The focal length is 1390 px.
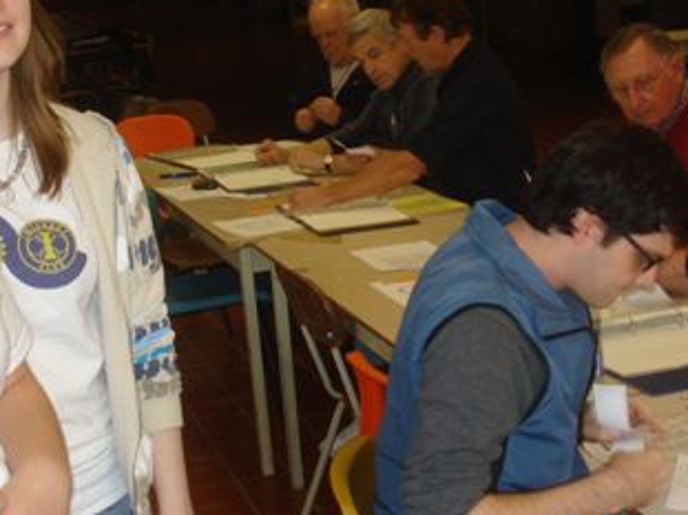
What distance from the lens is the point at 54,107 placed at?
1.97 metres

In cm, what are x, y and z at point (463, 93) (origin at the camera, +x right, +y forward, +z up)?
(43, 494, 58)

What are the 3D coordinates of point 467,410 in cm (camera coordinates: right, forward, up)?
(18, 202, -22)

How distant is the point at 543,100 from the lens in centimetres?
1161

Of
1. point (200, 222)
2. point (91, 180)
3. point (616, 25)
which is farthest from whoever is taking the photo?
point (616, 25)

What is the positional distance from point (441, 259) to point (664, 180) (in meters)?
0.37

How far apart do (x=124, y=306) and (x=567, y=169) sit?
71cm

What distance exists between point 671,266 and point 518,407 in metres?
1.44

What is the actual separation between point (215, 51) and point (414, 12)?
43.0ft

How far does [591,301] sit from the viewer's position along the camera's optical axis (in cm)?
220

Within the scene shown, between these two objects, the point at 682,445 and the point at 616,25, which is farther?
the point at 616,25

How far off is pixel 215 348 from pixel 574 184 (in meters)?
4.11

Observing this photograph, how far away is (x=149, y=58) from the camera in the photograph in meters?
13.2

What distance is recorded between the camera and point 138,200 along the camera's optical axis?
1999 millimetres

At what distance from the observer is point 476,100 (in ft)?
16.2

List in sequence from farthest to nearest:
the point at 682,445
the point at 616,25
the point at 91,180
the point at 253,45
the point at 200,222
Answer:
1. the point at 253,45
2. the point at 616,25
3. the point at 200,222
4. the point at 682,445
5. the point at 91,180

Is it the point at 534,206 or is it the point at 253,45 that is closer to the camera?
the point at 534,206

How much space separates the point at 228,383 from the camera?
220 inches

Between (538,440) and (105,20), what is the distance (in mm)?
21649

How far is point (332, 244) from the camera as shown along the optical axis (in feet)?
14.2

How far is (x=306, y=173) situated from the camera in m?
5.57

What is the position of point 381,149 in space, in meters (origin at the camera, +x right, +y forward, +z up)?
(0.15, 5.47, 0.43)

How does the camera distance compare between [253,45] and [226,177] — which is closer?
[226,177]
